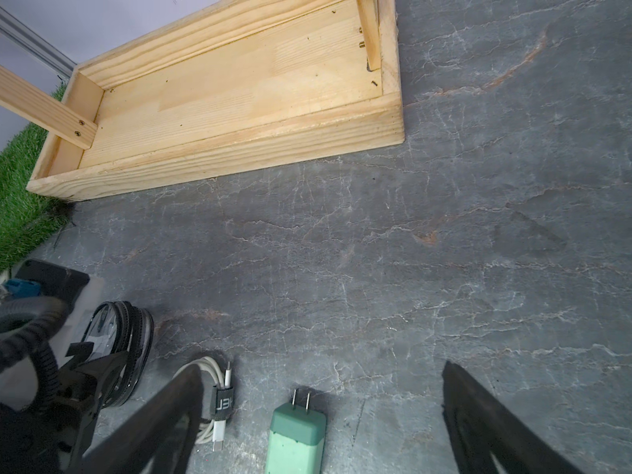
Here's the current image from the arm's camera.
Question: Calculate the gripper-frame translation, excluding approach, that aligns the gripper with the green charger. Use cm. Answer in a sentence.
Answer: Before approaching the green charger, the arm must first move 1.8 centimetres left and 13.7 centimetres down.

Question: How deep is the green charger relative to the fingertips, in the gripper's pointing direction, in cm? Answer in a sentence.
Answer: The fingertips would come level with the green charger after a forward move of 6.2 centimetres.

